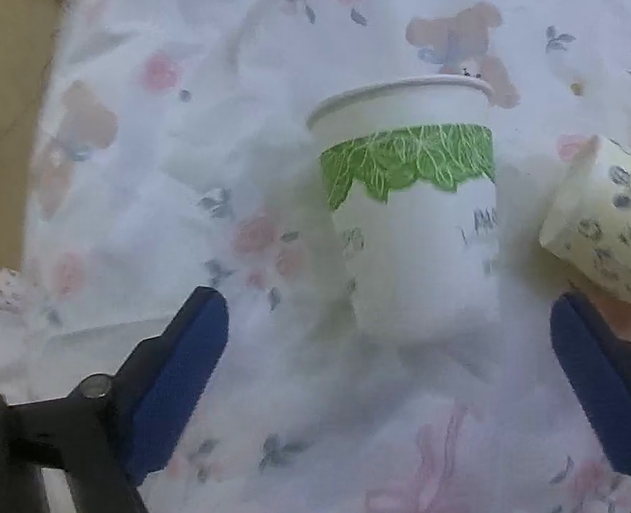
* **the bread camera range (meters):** not in frame
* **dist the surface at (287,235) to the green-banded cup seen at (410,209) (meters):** 0.072
